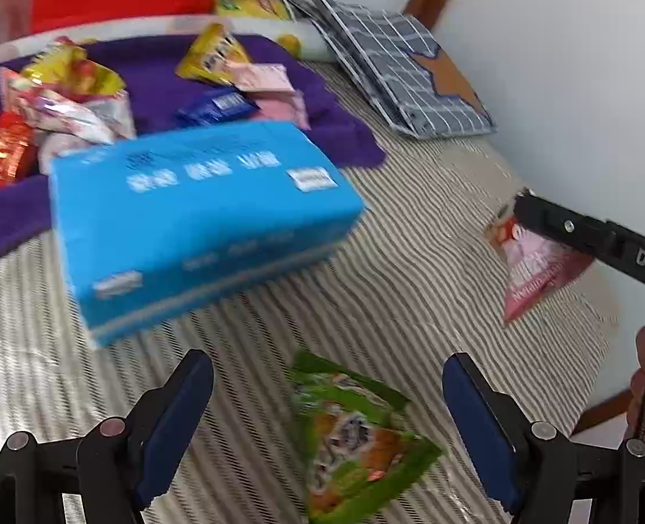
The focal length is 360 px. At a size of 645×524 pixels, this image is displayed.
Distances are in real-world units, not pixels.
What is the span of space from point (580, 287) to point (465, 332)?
23.7 centimetres

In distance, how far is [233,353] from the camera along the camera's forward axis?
0.175 m

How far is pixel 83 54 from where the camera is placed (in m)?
0.195

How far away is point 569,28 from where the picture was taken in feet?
1.320

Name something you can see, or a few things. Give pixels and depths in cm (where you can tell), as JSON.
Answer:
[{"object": "green snack packet", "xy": [356, 453]}, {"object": "blue tissue pack", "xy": [199, 209], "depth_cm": 14.8}]

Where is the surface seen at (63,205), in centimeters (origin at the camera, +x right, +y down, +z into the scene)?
(-11.2, -2.4, 12.4)

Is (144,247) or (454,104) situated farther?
(454,104)

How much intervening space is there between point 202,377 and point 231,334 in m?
0.081

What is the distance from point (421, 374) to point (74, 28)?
1.449 feet

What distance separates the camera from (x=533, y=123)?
20.95 inches

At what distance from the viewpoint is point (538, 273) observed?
17.7 cm

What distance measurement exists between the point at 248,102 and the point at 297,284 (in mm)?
154

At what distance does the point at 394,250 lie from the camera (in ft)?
0.880

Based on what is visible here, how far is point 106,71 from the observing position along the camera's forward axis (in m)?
0.224

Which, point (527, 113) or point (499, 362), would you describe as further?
point (527, 113)

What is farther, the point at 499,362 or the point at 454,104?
the point at 454,104

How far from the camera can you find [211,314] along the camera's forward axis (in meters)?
0.184

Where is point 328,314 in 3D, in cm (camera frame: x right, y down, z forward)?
(0.4, 3.1, 21.0)
